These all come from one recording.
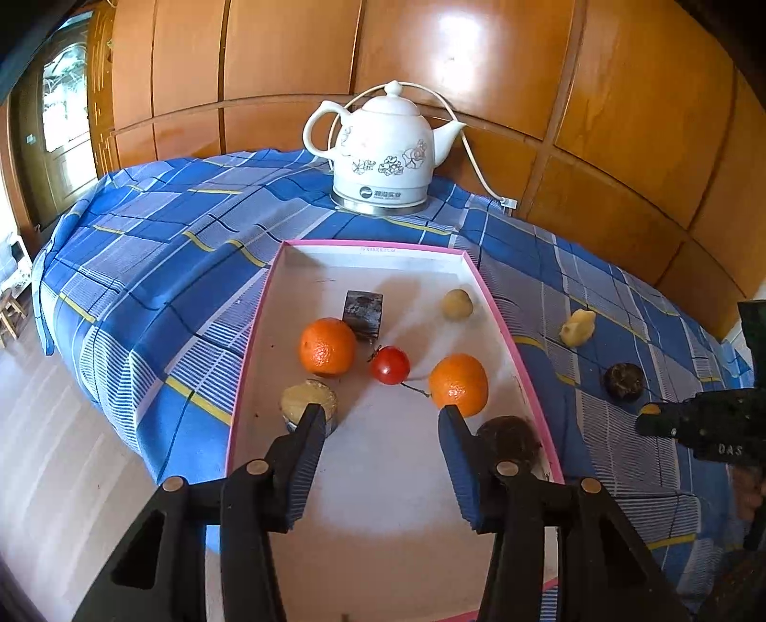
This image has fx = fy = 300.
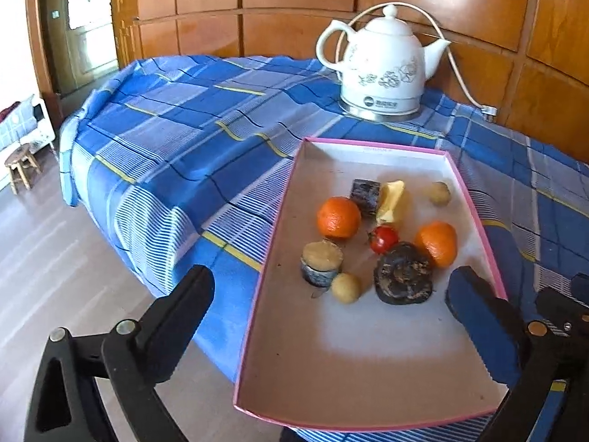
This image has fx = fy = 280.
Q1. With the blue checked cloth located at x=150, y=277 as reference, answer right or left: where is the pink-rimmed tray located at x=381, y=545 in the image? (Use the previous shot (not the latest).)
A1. Right

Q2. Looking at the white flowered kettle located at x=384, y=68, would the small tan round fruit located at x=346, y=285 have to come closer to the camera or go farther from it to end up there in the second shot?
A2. Farther

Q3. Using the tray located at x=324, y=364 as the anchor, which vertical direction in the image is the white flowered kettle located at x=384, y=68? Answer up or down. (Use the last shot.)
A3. Up

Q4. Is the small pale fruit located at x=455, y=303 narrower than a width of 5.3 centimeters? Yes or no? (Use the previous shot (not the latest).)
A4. Yes

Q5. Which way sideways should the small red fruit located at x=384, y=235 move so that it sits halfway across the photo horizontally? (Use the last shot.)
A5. Left

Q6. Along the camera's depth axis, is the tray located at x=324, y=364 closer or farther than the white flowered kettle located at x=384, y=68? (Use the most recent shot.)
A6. Closer

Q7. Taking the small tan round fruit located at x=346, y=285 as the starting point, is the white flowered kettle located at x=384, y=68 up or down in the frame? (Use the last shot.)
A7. Up

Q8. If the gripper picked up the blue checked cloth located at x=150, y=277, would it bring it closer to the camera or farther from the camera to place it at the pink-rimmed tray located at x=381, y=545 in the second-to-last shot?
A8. Closer

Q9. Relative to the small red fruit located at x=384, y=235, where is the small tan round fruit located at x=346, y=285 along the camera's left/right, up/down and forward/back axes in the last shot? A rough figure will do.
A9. 3 centimeters to the left / 3 centimeters down / 4 centimeters back

